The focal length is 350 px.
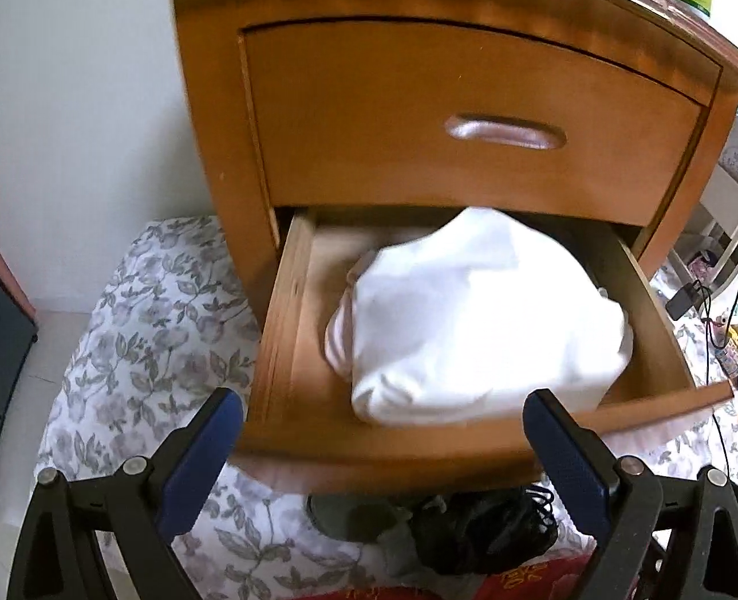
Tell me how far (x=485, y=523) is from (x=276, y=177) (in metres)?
0.388

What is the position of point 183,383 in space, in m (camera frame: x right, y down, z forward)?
(-0.279, 0.125, 0.467)

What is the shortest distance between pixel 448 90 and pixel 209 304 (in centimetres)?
50.7

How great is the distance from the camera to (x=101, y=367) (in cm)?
47.4

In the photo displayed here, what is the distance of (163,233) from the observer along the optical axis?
69.0cm

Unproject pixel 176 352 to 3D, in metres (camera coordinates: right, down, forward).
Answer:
(-0.310, 0.085, 0.500)

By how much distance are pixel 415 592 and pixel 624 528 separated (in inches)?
12.62

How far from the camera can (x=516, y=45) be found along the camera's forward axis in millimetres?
172

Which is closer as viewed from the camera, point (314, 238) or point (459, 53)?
point (459, 53)

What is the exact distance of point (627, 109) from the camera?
0.191m

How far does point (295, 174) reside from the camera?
0.854 feet

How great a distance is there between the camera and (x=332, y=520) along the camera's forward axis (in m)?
0.335

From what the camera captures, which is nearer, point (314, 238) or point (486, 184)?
point (486, 184)

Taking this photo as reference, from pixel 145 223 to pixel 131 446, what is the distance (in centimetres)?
59.2

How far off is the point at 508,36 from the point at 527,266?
0.176 m

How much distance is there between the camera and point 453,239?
0.887 feet

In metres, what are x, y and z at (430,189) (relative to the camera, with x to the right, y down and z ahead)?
(0.049, -0.089, 0.270)

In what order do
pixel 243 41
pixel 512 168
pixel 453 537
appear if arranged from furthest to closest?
pixel 453 537 → pixel 512 168 → pixel 243 41

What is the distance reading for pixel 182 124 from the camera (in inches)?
22.47

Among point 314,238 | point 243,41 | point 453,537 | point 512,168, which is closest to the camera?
point 243,41

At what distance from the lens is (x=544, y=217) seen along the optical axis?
40.9 centimetres

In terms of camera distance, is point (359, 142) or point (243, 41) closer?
point (243, 41)

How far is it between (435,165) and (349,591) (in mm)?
411
